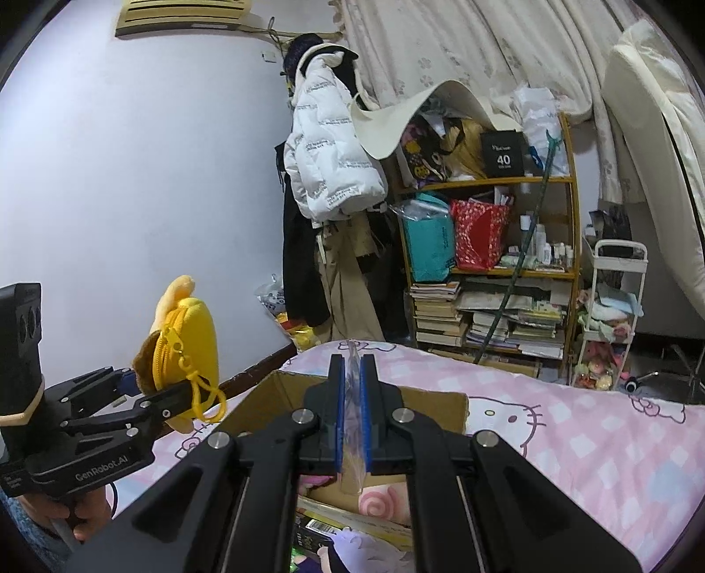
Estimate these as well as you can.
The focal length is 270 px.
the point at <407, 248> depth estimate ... 103.1 cm
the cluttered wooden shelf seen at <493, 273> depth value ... 88.6 cm
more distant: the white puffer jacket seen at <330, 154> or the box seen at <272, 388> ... the white puffer jacket
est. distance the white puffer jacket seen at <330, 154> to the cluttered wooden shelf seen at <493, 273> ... 69.1 cm
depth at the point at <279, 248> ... 130.0 cm
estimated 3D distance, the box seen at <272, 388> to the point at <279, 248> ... 105.6 cm
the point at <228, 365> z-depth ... 118.6 cm
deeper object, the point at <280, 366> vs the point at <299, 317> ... the point at <280, 366>
